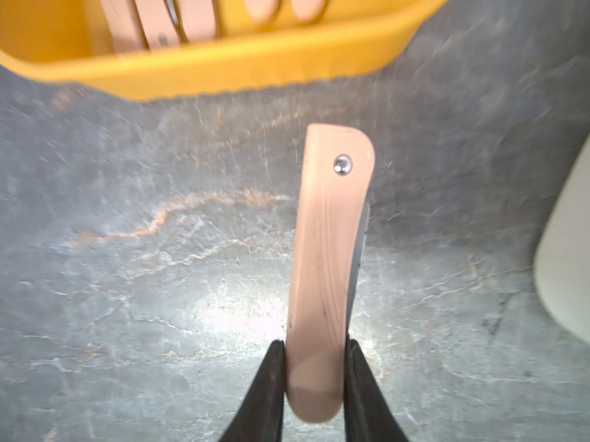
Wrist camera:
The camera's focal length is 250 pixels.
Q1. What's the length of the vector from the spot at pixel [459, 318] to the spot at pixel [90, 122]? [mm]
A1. 297

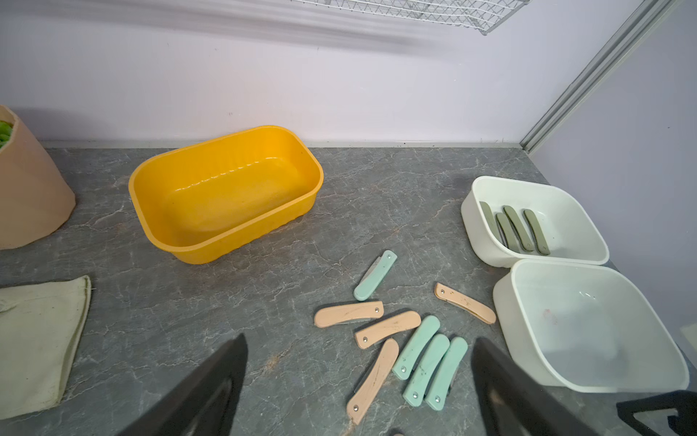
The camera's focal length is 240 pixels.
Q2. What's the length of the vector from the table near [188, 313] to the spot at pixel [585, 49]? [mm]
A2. 894

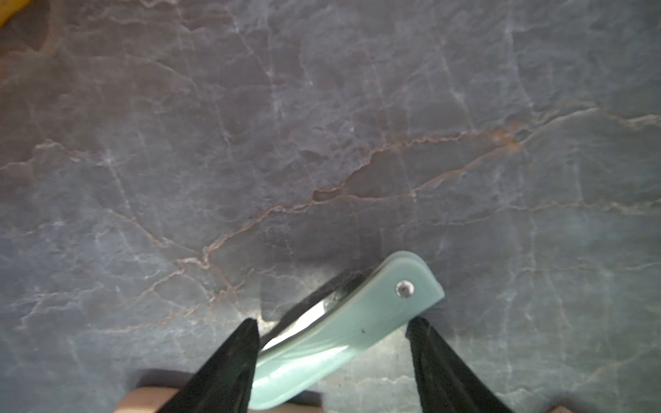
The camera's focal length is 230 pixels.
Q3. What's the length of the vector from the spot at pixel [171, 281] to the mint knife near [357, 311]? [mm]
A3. 79

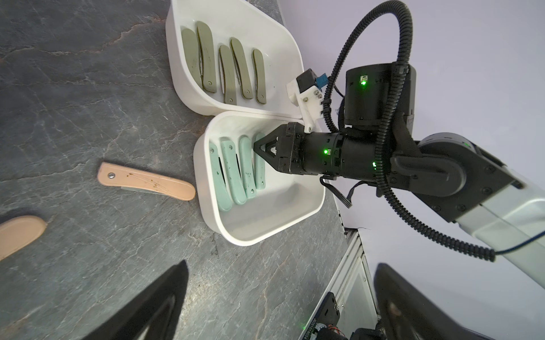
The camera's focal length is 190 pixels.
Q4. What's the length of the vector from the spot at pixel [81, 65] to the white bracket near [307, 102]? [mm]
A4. 249

